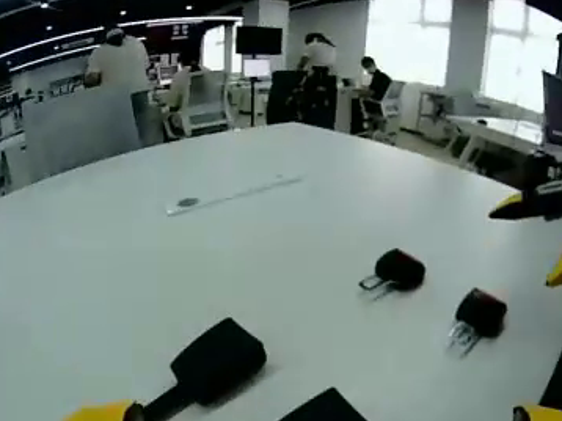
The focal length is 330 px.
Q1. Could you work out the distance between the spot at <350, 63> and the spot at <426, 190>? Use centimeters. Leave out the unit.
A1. 557.3

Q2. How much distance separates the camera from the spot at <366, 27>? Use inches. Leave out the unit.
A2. 199.6

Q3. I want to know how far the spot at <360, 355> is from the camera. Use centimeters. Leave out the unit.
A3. 27.6

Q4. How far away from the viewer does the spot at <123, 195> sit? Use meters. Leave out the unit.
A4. 0.664

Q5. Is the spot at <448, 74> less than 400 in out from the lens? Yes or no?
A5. Yes

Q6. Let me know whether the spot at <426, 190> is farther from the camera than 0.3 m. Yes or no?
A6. Yes

